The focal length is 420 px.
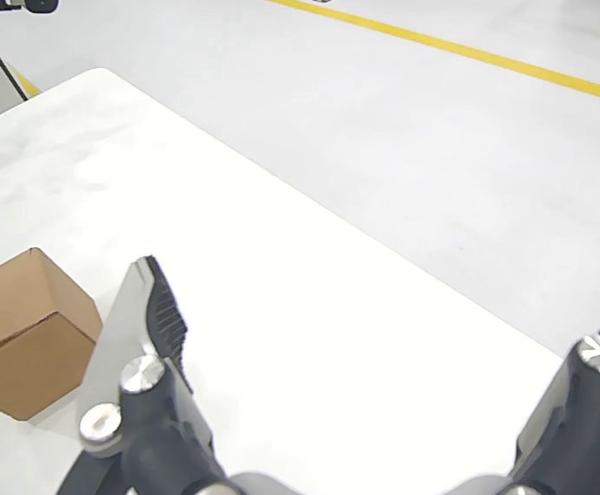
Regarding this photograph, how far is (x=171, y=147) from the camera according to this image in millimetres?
566

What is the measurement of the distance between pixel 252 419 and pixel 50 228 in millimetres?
334

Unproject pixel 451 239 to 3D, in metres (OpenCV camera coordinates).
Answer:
(0.415, -0.023, 1.129)

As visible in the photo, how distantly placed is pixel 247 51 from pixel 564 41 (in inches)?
59.18

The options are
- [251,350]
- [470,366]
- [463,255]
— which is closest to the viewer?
[470,366]

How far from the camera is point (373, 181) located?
1.34 m

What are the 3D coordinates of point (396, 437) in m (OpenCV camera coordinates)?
(0.066, 0.134, 0.290)

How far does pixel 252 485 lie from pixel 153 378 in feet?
0.11

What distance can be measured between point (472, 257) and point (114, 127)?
0.87 m

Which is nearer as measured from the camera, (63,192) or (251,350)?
(251,350)

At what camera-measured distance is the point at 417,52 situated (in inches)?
70.57

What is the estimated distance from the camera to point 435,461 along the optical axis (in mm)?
274

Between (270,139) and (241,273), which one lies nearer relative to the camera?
(241,273)

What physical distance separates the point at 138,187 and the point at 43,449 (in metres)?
0.28

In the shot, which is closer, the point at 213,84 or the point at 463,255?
the point at 463,255

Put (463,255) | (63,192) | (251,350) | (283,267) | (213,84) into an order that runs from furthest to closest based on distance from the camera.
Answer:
1. (213,84)
2. (463,255)
3. (63,192)
4. (283,267)
5. (251,350)

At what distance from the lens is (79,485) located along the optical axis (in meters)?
0.09

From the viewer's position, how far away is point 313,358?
0.34 m

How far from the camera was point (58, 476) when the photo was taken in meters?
0.34

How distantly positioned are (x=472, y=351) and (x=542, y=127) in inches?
53.50

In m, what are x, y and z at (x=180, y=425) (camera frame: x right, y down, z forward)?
(-0.021, 0.032, 0.081)

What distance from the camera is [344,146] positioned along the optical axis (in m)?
1.47

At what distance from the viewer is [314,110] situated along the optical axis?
1629 millimetres
